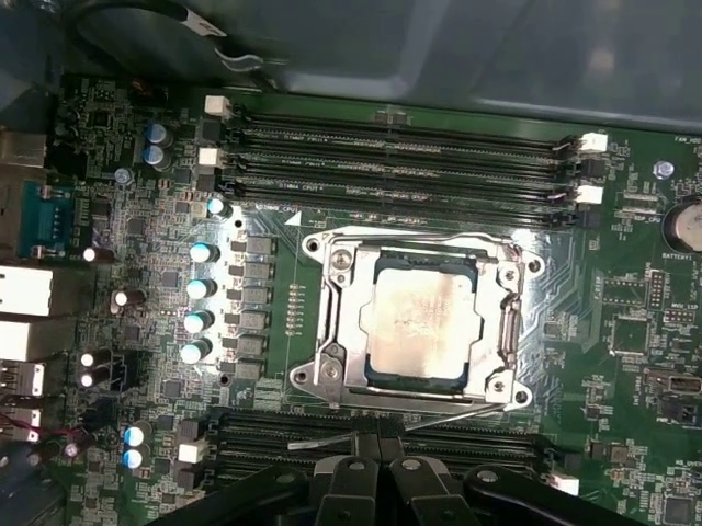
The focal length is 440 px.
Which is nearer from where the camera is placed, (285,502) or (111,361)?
(285,502)

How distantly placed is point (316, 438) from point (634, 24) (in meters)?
0.180

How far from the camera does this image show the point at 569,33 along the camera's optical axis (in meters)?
0.126

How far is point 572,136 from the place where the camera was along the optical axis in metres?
0.174

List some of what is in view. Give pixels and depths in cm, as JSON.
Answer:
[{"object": "motherboard", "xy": [143, 143], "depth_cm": 18.5}, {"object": "cpu", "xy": [422, 317], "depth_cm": 17.8}]

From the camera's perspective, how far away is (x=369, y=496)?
9.8 centimetres

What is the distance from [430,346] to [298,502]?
0.091 metres

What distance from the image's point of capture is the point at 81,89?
0.184 meters

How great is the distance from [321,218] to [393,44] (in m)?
0.073

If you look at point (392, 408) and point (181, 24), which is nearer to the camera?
point (181, 24)

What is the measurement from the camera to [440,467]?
118 millimetres

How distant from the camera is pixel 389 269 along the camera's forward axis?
0.179 metres

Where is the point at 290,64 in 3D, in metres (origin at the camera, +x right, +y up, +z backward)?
(-0.024, 0.080, -0.169)

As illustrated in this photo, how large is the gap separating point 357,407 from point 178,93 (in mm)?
155

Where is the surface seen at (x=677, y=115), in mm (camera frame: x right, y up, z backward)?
(133, 62, -175)

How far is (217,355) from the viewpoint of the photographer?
0.186 meters

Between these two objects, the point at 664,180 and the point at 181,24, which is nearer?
the point at 181,24

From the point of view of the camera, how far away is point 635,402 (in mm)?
188
